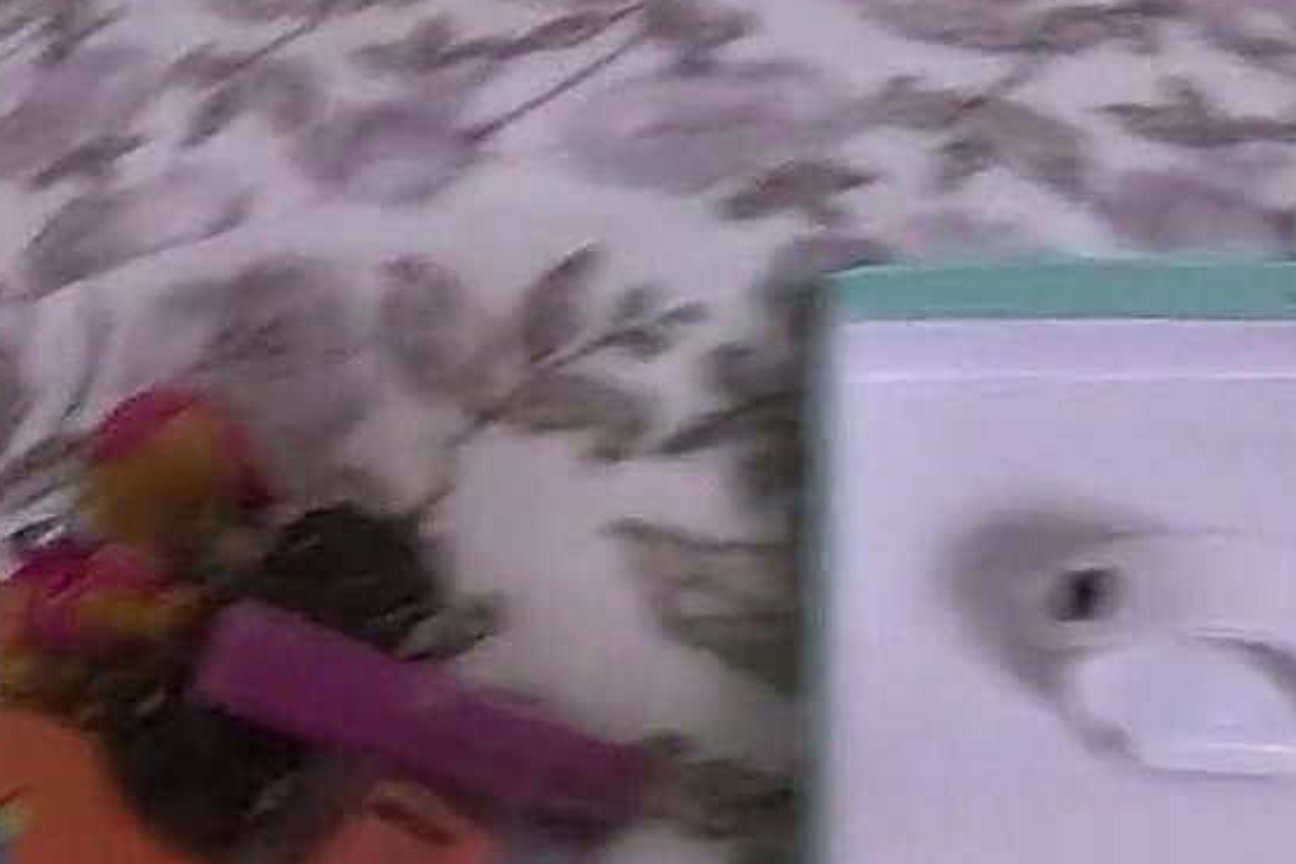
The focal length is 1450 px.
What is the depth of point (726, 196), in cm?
34.9
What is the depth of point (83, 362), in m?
0.359
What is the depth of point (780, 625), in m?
0.281
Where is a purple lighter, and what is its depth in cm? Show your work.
Location: (275, 667)
Opposite edges: (205, 643), (637, 802)
Span in pixels = √((637 - 205)² + (802 - 643)²) = 460 px
True span ≈ 8.4 cm
Distance = focal length × true span / span in pixels = 1450 × 8.4 / 460 = 26.5 cm
